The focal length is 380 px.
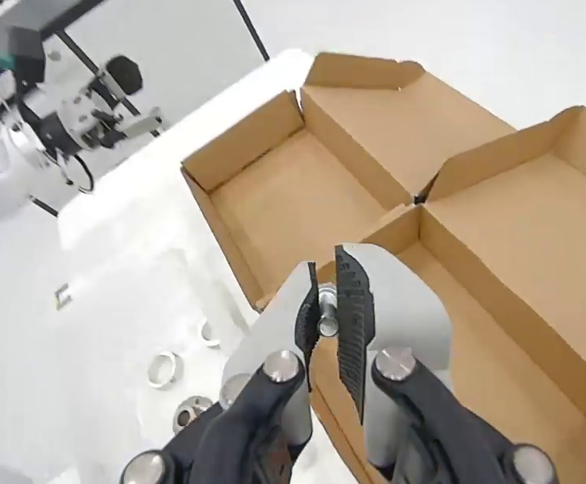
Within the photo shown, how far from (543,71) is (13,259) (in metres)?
2.832

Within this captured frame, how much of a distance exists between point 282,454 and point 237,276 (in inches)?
15.39

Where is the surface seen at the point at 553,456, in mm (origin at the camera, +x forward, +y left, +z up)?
(290, -231, -195)

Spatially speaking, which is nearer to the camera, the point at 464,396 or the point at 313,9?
the point at 464,396

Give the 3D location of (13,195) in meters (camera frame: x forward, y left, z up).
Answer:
(0.548, 0.358, 0.056)

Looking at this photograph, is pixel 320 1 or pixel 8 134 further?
pixel 320 1

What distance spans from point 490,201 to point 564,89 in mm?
1338

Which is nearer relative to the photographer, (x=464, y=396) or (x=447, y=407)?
(x=447, y=407)

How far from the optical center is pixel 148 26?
942 mm

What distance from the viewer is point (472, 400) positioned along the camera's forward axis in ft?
1.134

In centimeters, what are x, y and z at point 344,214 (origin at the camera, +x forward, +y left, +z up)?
(54.1, -6.6, 3.5)

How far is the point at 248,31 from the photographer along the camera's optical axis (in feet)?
3.367

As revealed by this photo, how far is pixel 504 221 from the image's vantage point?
1.251ft

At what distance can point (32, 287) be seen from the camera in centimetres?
216.1

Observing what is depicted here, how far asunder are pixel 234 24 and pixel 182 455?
3.594ft

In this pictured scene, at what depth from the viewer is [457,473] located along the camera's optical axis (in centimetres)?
5.8

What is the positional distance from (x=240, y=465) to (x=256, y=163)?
0.633 metres

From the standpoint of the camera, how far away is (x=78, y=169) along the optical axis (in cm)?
57.8

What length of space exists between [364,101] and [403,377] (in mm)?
607

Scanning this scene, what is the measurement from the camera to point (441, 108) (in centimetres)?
64.3

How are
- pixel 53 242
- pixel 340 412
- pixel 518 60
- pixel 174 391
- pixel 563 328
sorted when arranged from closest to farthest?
pixel 563 328 → pixel 340 412 → pixel 174 391 → pixel 518 60 → pixel 53 242

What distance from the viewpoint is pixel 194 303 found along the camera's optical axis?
1.880 ft

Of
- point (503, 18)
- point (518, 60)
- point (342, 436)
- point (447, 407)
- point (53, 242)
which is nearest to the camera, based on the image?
point (447, 407)
